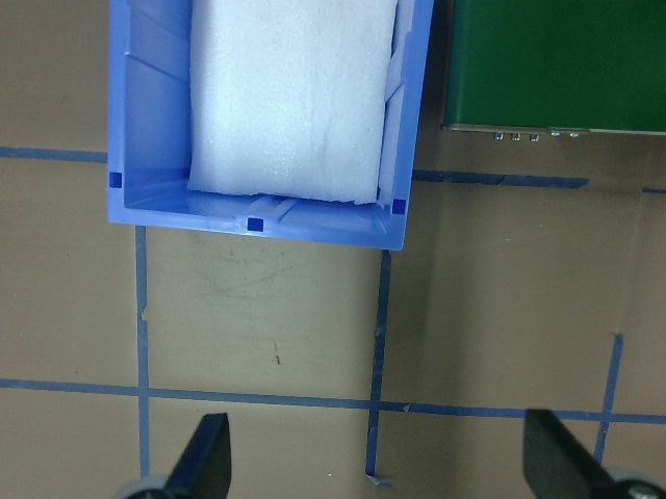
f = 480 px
Q1. Side offset from my fingertips to the white foam located at (287, 73), in cm?
A1. 5.5 cm left

Q2. Going 10 cm along the direction the fingers point: short of the white foam located at (287, 73) still?
A2. yes

